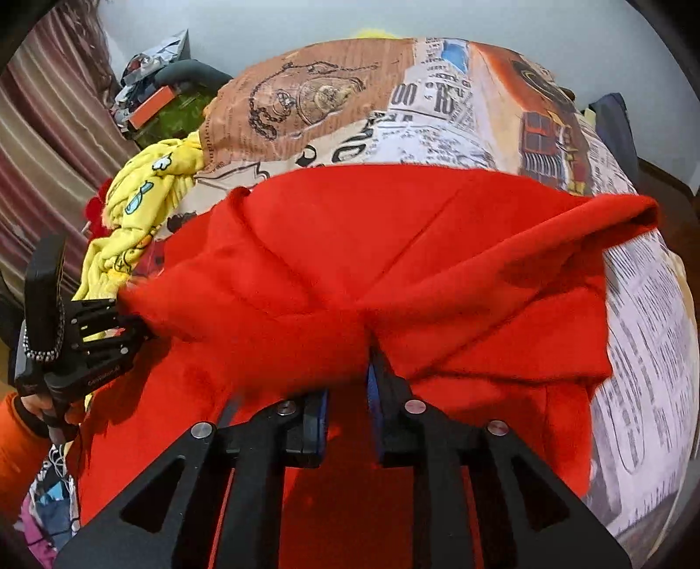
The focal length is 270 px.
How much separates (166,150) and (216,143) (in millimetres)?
146

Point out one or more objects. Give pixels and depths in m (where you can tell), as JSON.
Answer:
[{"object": "striped curtain", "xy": [39, 144]}, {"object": "newspaper-print cover", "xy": [438, 101], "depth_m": 0.275}]

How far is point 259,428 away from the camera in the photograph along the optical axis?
69 mm

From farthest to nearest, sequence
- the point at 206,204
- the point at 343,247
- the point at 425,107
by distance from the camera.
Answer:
1. the point at 206,204
2. the point at 425,107
3. the point at 343,247

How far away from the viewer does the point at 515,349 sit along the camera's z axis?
4.38 inches

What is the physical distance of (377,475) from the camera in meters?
0.10

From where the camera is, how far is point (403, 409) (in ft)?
0.25

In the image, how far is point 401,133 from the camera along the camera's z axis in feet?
0.79

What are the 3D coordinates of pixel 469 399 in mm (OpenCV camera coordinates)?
(61, 54, 111)

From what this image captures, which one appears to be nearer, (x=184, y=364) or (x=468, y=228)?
(x=468, y=228)

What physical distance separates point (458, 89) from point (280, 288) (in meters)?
0.37

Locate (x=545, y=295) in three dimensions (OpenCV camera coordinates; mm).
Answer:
(108, 4, 113)

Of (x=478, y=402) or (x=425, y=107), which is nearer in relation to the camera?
(x=478, y=402)

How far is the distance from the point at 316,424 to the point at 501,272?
10.0cm

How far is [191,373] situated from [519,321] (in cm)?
20.6

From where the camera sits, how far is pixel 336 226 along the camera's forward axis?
167 millimetres

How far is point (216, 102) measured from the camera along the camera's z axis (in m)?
0.42

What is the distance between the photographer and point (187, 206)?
43.9 centimetres
